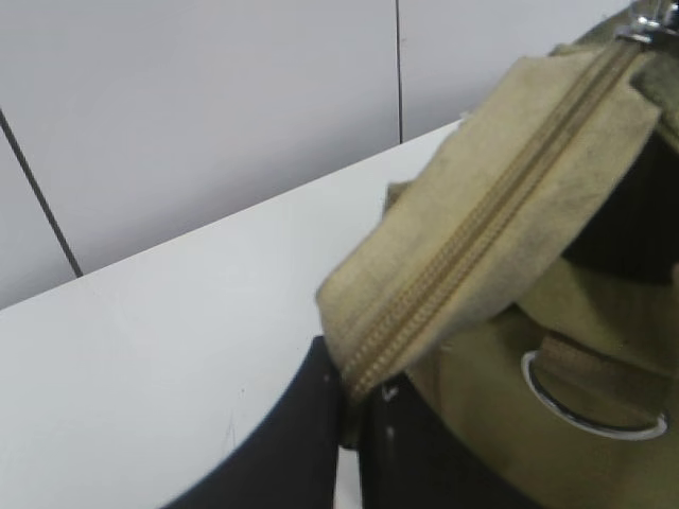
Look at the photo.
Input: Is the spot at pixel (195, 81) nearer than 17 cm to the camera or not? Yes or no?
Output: no
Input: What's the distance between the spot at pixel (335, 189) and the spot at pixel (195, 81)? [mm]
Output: 148 mm
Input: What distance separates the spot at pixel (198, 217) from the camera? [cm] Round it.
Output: 48 cm
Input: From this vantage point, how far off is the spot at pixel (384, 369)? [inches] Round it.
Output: 4 in
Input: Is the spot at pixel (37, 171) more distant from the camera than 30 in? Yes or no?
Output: no
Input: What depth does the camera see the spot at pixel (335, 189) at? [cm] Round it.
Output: 47 cm
